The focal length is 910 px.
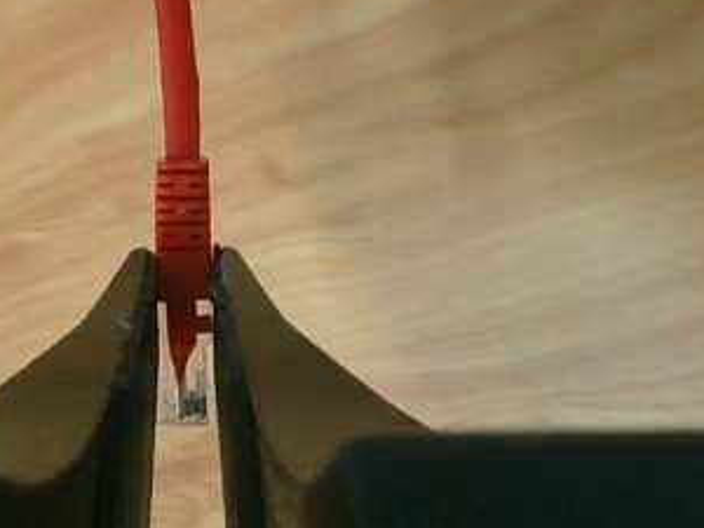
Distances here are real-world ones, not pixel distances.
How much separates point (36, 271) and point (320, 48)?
130mm

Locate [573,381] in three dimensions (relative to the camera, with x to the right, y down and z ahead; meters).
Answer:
(0.043, 0.023, 0.195)

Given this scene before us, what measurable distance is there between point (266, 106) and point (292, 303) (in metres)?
0.049

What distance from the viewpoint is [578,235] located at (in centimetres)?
18.4

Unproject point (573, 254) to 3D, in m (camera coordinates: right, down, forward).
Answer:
(0.042, -0.002, 0.186)

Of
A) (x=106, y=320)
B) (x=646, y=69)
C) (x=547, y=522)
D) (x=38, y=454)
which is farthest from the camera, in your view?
(x=646, y=69)

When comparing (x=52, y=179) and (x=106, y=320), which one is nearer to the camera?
(x=106, y=320)

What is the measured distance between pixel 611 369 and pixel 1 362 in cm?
20.2

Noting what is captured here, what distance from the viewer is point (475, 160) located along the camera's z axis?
0.622 ft

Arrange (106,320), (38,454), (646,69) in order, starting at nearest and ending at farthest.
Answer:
(38,454)
(106,320)
(646,69)

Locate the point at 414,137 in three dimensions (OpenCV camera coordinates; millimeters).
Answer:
(13, -27, 195)

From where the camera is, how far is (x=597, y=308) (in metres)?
0.187

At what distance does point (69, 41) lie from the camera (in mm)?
238

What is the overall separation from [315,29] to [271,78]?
17 mm

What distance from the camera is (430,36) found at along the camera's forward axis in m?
0.185

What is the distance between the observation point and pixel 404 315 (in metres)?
0.211

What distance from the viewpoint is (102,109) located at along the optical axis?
240mm

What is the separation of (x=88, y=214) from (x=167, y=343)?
0.128 metres

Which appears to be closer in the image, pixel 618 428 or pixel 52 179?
pixel 618 428

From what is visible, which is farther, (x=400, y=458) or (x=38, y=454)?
(x=38, y=454)

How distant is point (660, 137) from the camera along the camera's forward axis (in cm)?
17.1

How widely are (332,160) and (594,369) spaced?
0.069 m

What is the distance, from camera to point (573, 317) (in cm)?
19.1
